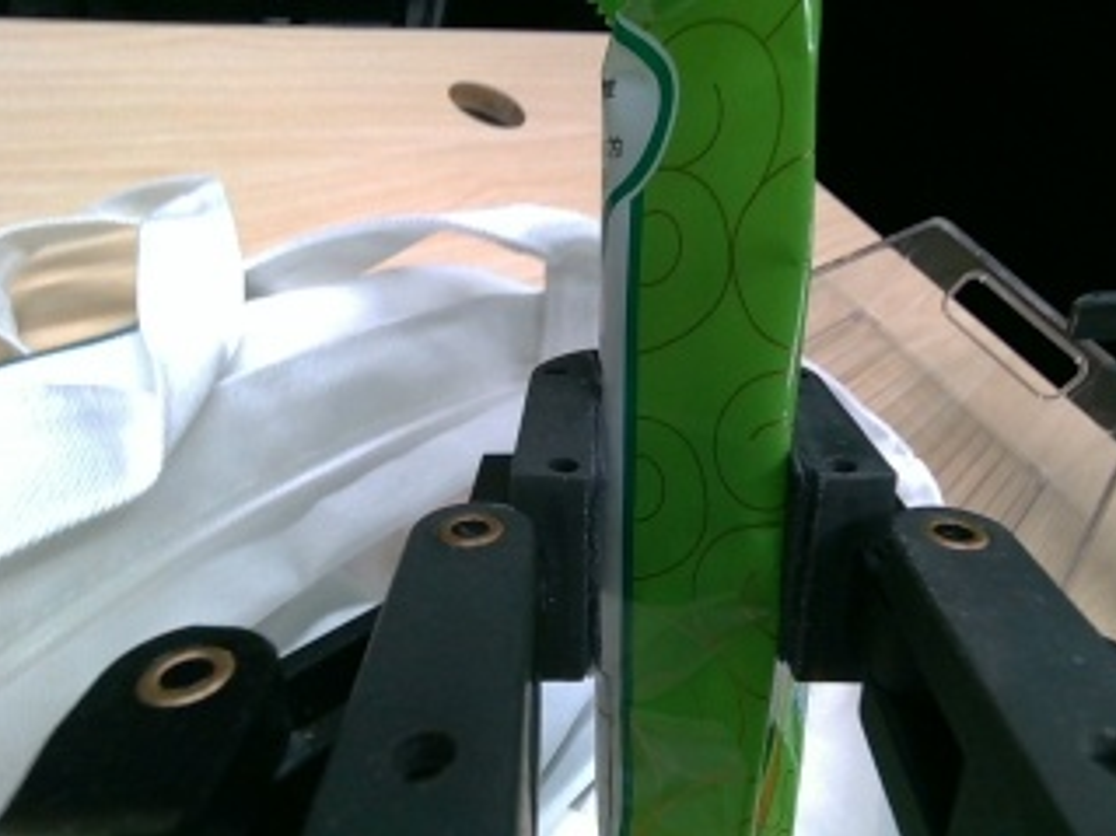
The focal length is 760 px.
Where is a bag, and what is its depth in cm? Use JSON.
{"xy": [323, 358], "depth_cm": 18.4}
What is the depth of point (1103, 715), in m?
0.054
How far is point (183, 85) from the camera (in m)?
0.363
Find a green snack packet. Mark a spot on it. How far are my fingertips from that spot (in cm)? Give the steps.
Where the fingertips would meet: at (683, 470), depth ≈ 11.4 cm
Green snack packet: at (708, 64), depth ≈ 7.8 cm
Forward = object depth - fingertip depth = 7.8 - 11.4 = -3.6 cm
Right of the fingertips ≈ 0.0 cm
Down from the fingertips ≈ -4.4 cm
Straight-line distance = √(forward² + right² + down²) = √((-3.6)² + 0.0² + (-4.4)²) = 5.7 cm
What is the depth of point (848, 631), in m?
0.086
